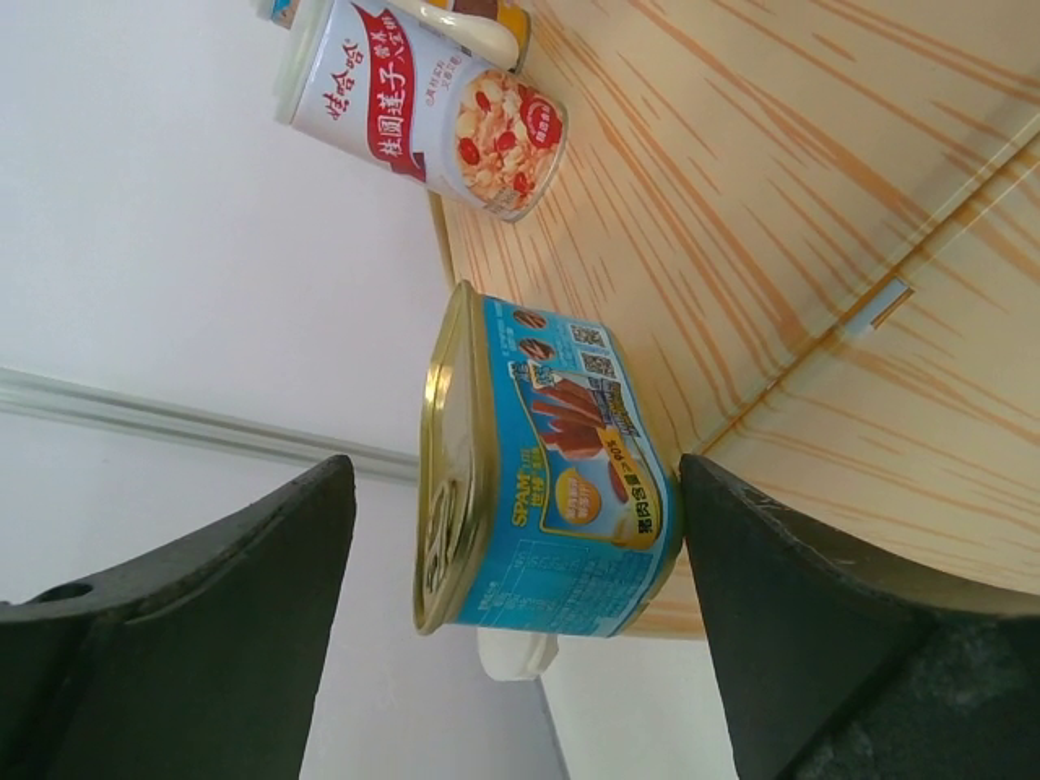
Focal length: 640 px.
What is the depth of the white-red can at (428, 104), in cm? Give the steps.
Physical size ≈ 12.1 cm
Endpoints: (290, 43), (556, 162)
Size in pixels = √((556 - 290)² + (162 - 43)²) = 291 px
Depth = focal length · physical size / size in pixels = 640 · 12.1 / 291 = 26.6 cm
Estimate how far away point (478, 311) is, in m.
0.17
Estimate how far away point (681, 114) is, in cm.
21.8
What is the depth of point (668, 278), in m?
0.20
